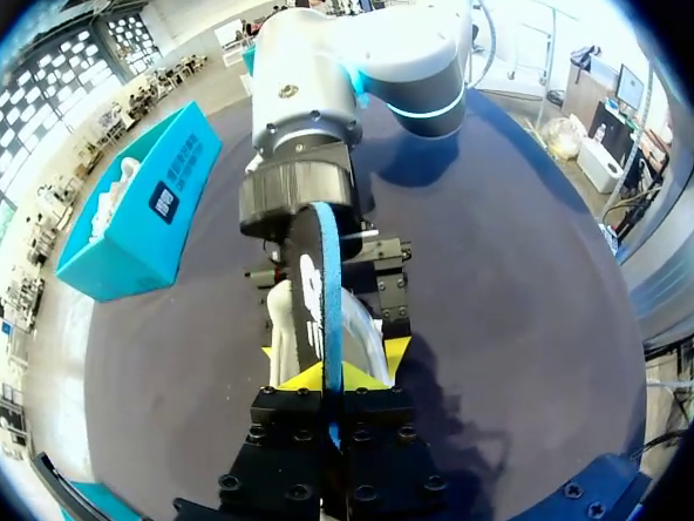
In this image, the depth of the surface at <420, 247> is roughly 26.2 cm.
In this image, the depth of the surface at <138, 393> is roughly 22.4 cm.
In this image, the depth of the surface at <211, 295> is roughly 28.1 cm.
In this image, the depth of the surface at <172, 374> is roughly 23.4 cm.
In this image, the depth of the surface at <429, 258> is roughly 25.3 cm.
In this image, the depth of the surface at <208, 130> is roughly 42.2 cm.
